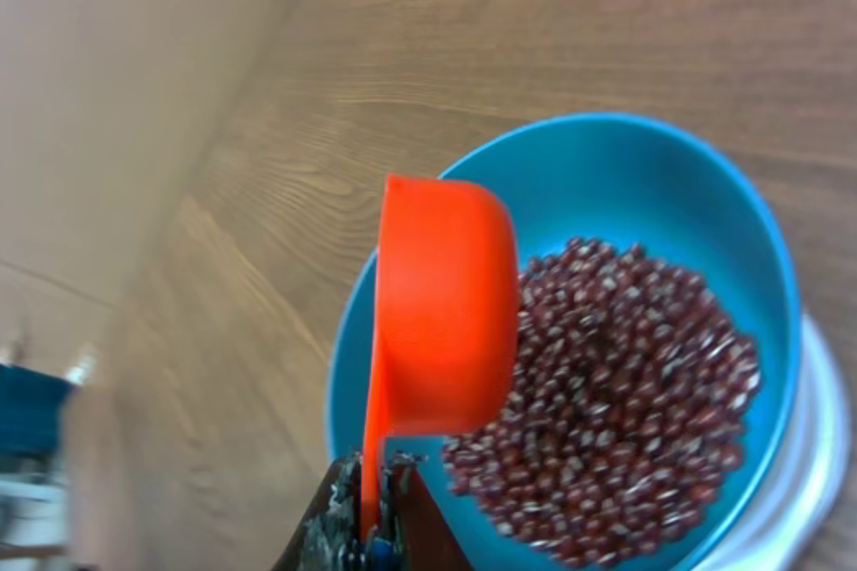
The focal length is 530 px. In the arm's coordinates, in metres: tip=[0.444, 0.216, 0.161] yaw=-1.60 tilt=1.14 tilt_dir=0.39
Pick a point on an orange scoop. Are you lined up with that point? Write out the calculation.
Orange scoop: pixel (447, 267)
Where the gripper would land if it went straight down: (630, 547)
Gap right in the picture ≈ 0.018 m, after correcting for the viewing angle (in raw pixels, the point is left of the landing spot)
Gap up in the picture ≈ 0.038 m
Picture right, in the arm's axes = (cos(yaw), sin(yaw)) = (cos(-1.60), sin(-1.60)) = (-0.029, -1.000)
Picture up, in the arm's axes = (-sin(yaw), cos(yaw)) = (1.000, -0.029)
Move = gap right × picture right + gap up × picture up = 0.018 × (-0.029, -1.000) + 0.038 × (1.000, -0.029) = (0.037, -0.019) m
Target = tip + move = (0.444, 0.216) + (0.037, -0.019) = (0.481, 0.197) m
Length of the move = √(0.037² + (-0.019)²) = 0.042 m
Lined up (within 0.02 m)? 0.042 ≥ 0.02, so no
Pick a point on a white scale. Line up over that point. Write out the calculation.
White scale: pixel (748, 562)
Where the gripper would land if it went straight down: (630, 547)
Gap right in the picture ≈ 0.028 m
Gap up in the picture ≈ -0.004 m
Picture right, in the arm's axes = (cos(yaw), sin(yaw)) = (cos(-1.60), sin(-1.60)) = (-0.029, -1.000)
Picture up, in the arm's axes = (-sin(yaw), cos(yaw)) = (1.000, -0.029)
Move = gap right × picture right + gap up × picture up = 0.028 × (-0.029, -1.000) + (-0.004) × (1.000, -0.029) = (-0.005, -0.028) m
Target = tip + move = (0.444, 0.216) + (-0.005, -0.028) = (0.439, 0.188) m
Length of the move = √((-0.005)² + (-0.028)²) = 0.028 m
Already lined up (within 0.02 m)? 0.028 ≥ 0.02, so no
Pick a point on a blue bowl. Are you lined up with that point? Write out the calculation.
Blue bowl: pixel (610, 177)
Where the gripper would land if it went straight down: (630, 547)
Gap right in the picture ≈ 0.031 m, after correcting for the viewing angle (in raw pixels, the point is left of the landing spot)
Gap up in the picture ≈ 0.121 m
Picture right, in the arm's axes = (cos(yaw), sin(yaw)) = (cos(-1.60), sin(-1.60)) = (-0.029, -1.000)
Picture up, in the arm's axes = (-sin(yaw), cos(yaw)) = (1.000, -0.029)
Move = gap right × picture right + gap up × picture up = 0.031 × (-0.029, -1.000) + 0.121 × (1.000, -0.029) = (0.120, -0.035) m
Target = tip + move = (0.444, 0.216) + (0.120, -0.035) = (0.564, 0.181) m
Length of the move = √(0.120² + (-0.035)²) = 0.125 m
Lined up (within 0.02 m)? 0.125 ≥ 0.02, so no
